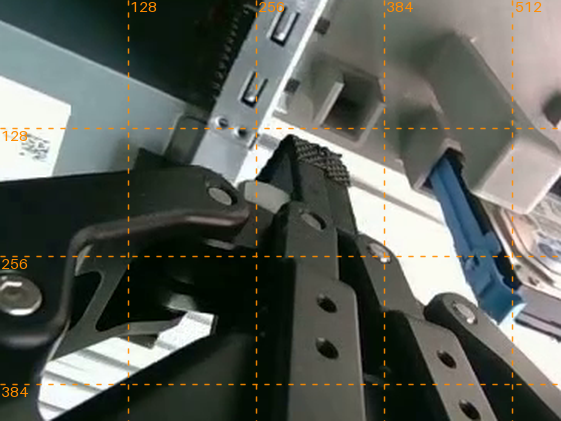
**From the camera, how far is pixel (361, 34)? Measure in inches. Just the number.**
13.7

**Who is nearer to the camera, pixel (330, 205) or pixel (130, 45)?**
pixel (330, 205)

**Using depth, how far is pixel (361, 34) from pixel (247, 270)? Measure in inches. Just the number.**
10.5

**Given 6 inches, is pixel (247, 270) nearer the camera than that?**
yes

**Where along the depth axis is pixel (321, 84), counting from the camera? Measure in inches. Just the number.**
13.6

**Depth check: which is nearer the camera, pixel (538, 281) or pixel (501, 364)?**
pixel (501, 364)

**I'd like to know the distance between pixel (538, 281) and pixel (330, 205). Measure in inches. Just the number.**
6.1

